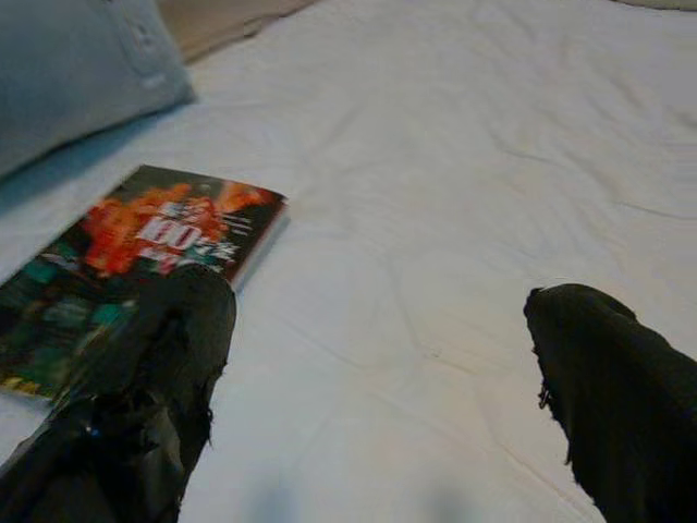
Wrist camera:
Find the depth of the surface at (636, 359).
0.068 m
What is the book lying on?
The book is lying on a wrinkled white sheet.
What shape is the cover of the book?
The book's cover is rectangular.
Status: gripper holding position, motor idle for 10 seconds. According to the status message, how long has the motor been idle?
The motor has been idle for 10 seconds.
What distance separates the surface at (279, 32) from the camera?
0.651 m
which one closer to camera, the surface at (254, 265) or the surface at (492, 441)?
the surface at (492, 441)
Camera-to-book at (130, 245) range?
0.326 m
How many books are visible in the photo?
One book
